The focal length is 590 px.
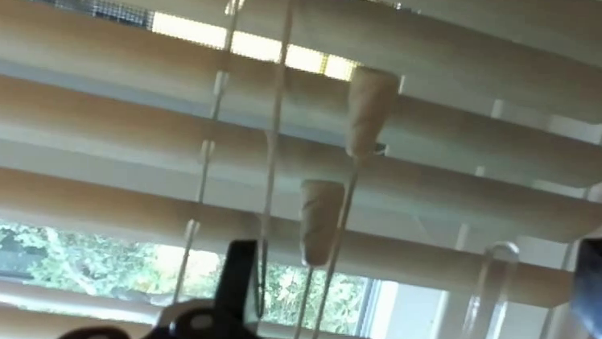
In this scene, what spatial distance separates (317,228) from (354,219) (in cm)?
1.6

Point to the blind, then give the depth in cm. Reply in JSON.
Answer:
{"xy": [112, 120], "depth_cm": 16.2}

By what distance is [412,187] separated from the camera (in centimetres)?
18.0

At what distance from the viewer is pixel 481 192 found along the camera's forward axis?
184 mm

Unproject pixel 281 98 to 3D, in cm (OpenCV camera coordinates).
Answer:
(-0.5, -2.0, 16.5)

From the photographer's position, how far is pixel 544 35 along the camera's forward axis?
6.97 inches

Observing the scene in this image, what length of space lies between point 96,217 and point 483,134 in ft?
0.382

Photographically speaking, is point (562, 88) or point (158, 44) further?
point (562, 88)

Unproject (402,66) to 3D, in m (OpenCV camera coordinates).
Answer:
(0.030, -0.030, 0.172)

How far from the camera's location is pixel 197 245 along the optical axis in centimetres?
17.2

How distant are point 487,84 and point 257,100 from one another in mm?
70

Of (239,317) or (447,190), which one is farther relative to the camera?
(447,190)

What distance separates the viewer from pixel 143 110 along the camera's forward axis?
0.534 feet

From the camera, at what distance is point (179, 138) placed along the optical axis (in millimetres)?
164

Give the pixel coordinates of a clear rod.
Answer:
[484, 312]

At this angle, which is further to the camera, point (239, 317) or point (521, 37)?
point (521, 37)

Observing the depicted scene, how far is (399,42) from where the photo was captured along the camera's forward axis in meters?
0.169

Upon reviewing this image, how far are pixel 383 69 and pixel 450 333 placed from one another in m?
0.091

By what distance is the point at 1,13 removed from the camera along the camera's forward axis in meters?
0.150
